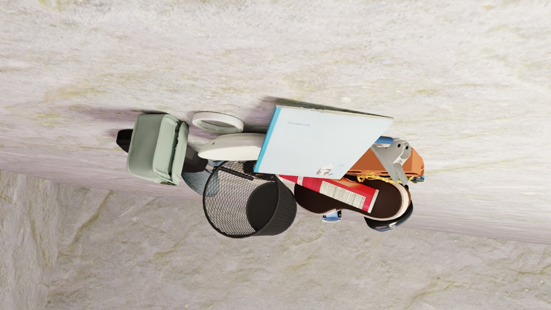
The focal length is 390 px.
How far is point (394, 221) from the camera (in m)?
0.946
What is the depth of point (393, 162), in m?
0.674
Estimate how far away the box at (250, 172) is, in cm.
117.6
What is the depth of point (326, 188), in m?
0.833
